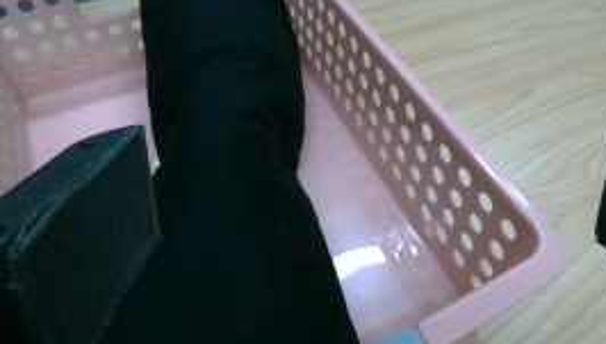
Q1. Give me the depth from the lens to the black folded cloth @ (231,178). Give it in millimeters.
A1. About 223 millimeters from the camera.

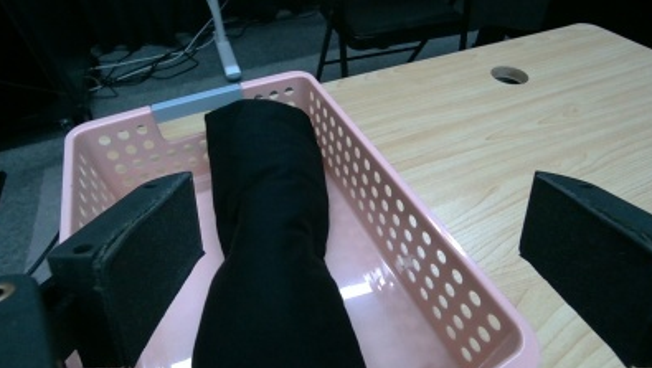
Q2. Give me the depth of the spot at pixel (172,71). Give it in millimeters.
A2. About 1773 millimeters from the camera.

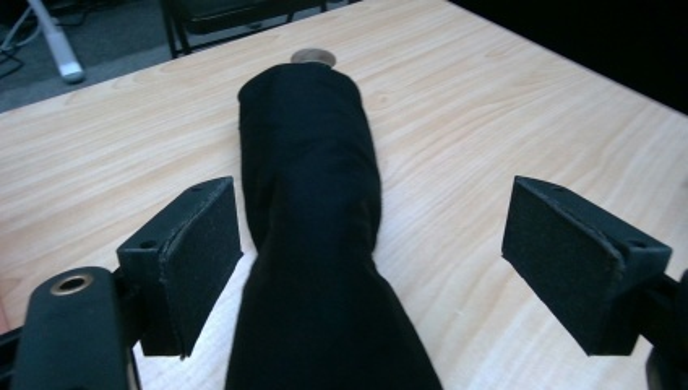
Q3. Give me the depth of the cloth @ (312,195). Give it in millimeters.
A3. About 184 millimeters from the camera.

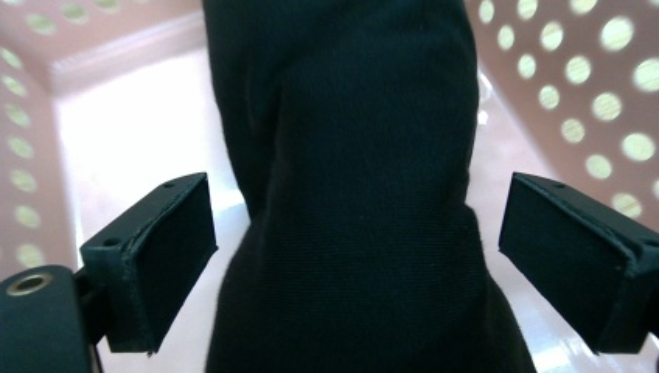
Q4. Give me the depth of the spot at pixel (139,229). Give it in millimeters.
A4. About 67 millimeters from the camera.

